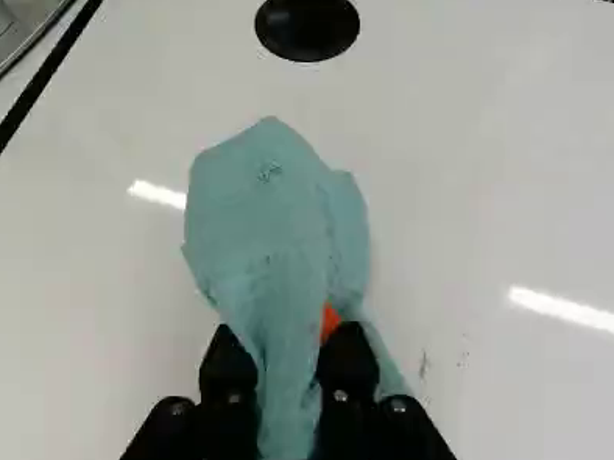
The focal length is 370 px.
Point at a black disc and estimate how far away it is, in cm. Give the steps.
Pixel: (306, 24)
Edge pixels: (256, 24), (359, 24)
Size in pixels = 359 - 256 = 103 px
Real size ~ 8.4 cm
Distance from the camera = focal length * real size / size in pixels = 370 * 8.4 / 103 = 30.2 cm
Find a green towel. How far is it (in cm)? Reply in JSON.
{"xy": [278, 234], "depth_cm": 13.5}
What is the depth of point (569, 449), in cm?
18.5
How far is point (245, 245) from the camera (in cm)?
13.6
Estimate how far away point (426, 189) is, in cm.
24.4
